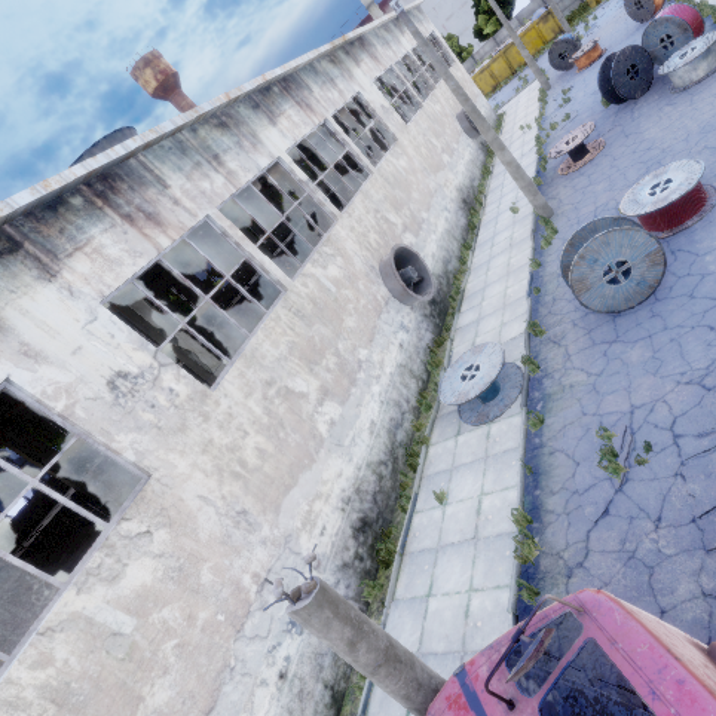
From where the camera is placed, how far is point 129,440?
28.3ft

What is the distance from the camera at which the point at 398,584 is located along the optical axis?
408 inches

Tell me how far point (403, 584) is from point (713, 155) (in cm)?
1383

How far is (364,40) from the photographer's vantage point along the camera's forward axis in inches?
897

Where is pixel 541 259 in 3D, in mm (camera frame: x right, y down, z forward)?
(6213, -3344, 15303)

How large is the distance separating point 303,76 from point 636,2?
21814 mm

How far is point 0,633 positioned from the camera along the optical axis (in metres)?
13.0

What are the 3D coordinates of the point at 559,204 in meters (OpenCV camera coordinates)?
(7.72, -5.89, 17.17)

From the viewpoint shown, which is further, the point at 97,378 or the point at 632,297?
the point at 632,297

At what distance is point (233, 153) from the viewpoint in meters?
13.2

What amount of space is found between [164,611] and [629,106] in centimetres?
2329

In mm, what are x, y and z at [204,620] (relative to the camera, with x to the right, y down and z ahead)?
(-2467, 4274, 8368)

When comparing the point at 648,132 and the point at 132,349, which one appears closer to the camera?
the point at 132,349

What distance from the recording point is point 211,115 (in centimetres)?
1314

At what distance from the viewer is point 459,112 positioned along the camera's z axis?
28117 mm

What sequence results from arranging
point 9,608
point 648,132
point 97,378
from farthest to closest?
point 648,132 → point 9,608 → point 97,378

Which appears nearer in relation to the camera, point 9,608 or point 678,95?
point 9,608

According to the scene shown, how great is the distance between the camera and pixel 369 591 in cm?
1065

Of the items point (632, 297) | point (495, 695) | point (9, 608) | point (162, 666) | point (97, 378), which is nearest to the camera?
point (495, 695)

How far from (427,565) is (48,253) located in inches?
369

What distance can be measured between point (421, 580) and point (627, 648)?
274 inches

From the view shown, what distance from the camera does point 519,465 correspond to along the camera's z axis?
32.1ft

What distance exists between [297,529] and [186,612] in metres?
2.52
